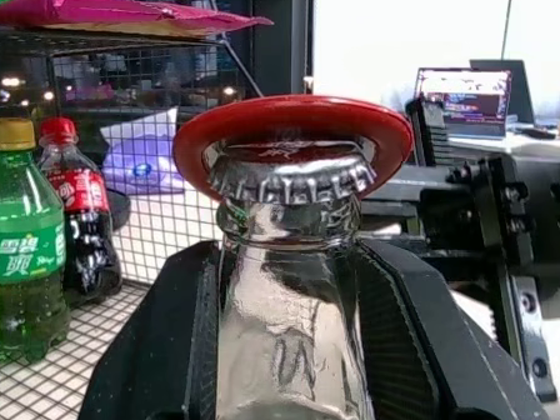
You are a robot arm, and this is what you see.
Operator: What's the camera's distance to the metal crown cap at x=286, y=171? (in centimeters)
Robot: That's 8.0 cm.
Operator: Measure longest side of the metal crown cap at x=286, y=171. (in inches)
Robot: About 1.1 in, I think.
